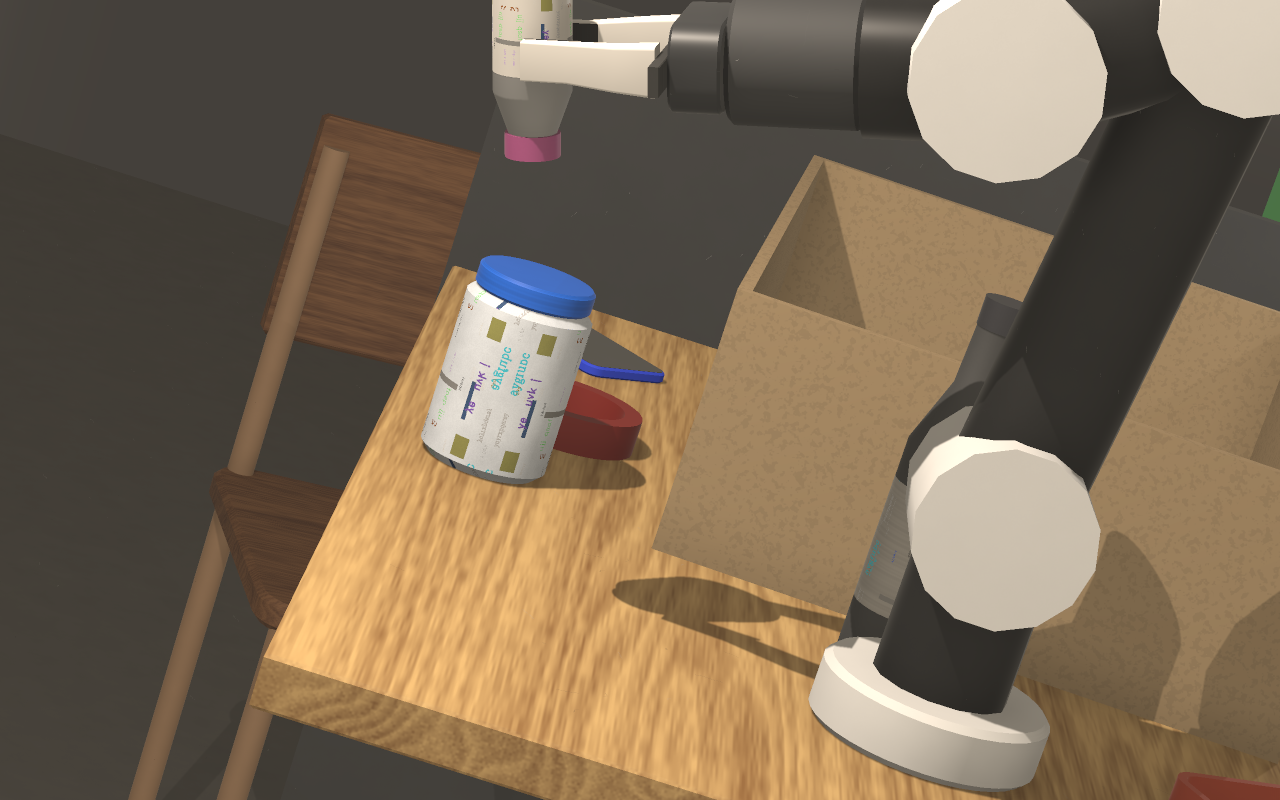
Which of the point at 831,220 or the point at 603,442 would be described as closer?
the point at 603,442

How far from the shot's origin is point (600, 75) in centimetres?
177.6

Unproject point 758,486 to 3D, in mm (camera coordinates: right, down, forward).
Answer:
(72, 52, 2079)

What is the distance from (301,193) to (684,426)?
3.972ft

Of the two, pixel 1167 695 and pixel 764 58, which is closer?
pixel 764 58

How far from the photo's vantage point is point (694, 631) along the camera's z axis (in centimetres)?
196.2

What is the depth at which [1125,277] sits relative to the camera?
1795 mm

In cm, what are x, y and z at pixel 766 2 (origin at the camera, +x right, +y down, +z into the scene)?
(6.5, -20.6, 177.7)

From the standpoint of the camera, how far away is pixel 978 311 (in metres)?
2.639

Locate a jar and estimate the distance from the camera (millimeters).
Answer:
(509, 370), 2104 millimeters

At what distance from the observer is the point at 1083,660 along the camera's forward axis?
6.811ft

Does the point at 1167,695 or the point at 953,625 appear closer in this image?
the point at 953,625

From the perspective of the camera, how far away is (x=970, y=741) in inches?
72.05

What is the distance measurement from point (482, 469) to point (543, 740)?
1.412 ft

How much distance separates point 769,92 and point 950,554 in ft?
0.864

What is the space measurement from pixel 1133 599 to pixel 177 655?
1772 mm

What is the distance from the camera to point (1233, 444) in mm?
2635

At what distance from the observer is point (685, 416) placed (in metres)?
2.442
